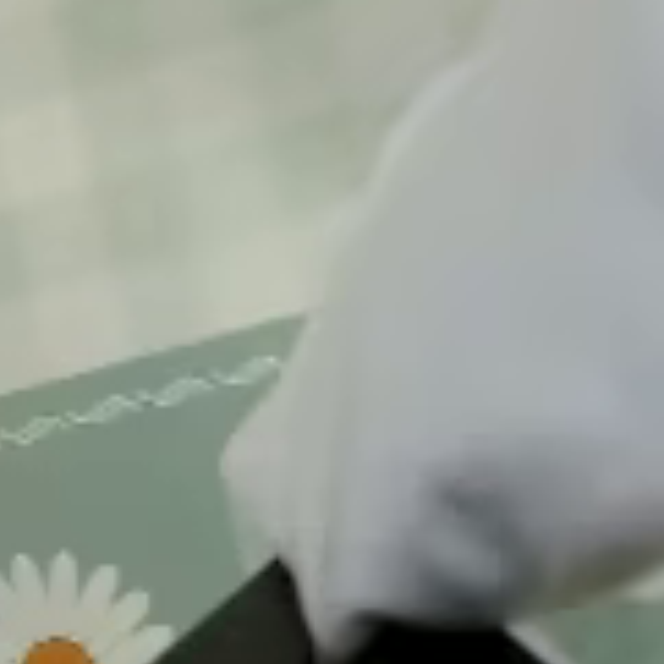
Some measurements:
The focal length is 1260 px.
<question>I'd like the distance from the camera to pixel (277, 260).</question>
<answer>About 551 mm.</answer>
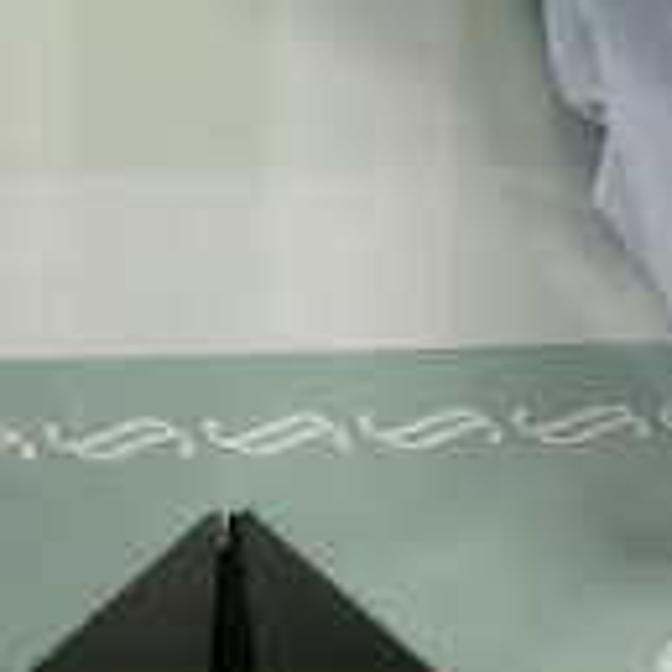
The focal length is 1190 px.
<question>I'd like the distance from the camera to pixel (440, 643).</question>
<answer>About 306 mm.</answer>
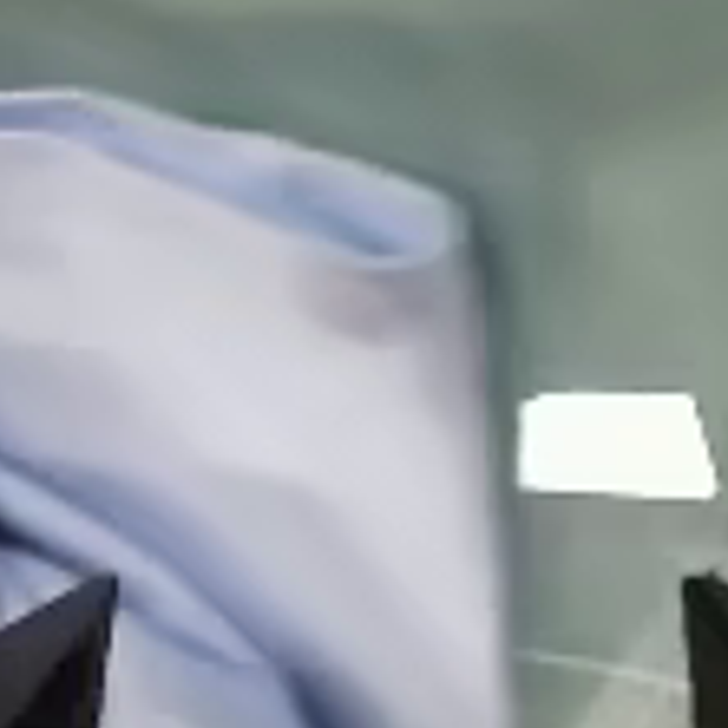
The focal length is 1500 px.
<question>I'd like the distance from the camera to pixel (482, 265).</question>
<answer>About 182 mm.</answer>
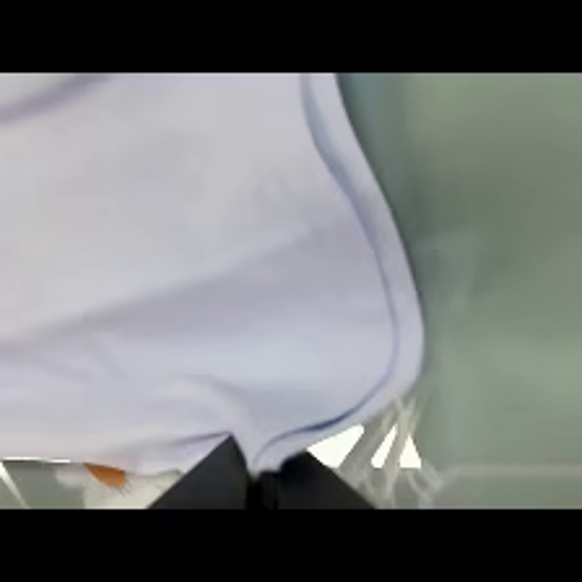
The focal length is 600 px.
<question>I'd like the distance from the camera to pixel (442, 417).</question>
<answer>About 201 mm.</answer>
